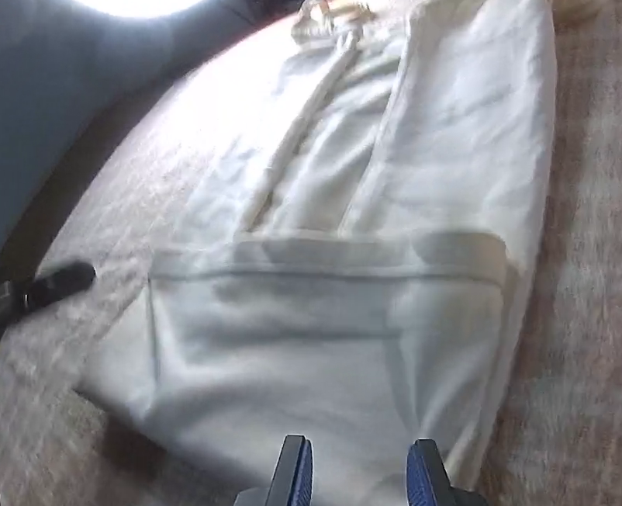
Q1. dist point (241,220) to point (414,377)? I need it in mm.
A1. 142 mm

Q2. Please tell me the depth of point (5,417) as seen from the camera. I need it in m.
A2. 0.334 m

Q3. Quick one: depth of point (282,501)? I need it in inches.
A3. 3.3 in

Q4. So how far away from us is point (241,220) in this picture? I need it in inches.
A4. 9.8 in

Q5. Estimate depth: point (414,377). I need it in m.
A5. 0.137 m

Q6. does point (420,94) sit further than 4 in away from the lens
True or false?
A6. True

